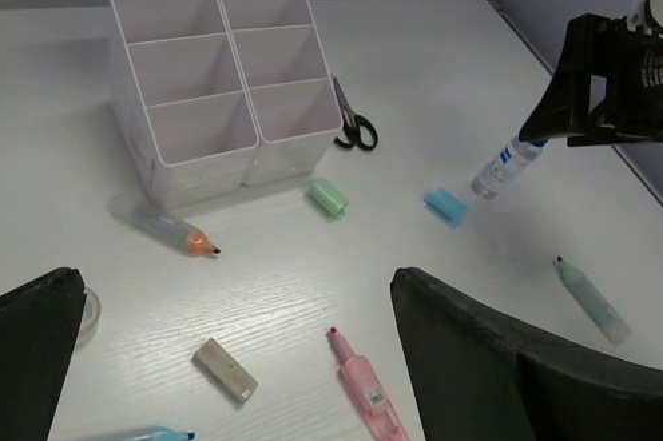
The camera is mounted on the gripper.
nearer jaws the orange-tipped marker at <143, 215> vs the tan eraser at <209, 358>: The tan eraser.
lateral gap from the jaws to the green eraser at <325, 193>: 76 millimetres right.
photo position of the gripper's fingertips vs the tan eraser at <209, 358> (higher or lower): Higher.
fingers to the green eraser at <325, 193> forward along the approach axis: 271 millimetres.
